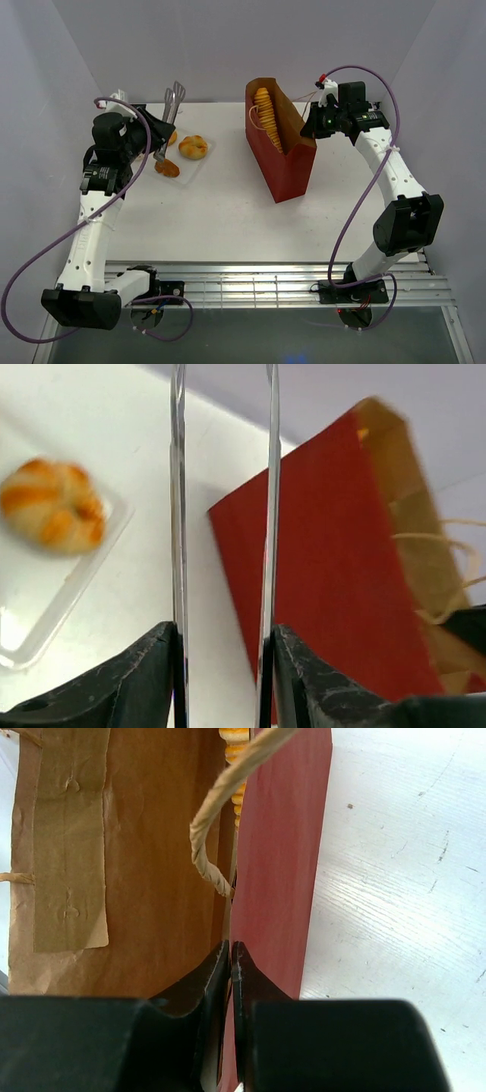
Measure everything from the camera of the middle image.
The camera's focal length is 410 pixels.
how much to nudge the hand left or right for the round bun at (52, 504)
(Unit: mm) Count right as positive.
-180
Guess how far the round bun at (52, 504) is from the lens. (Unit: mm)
401
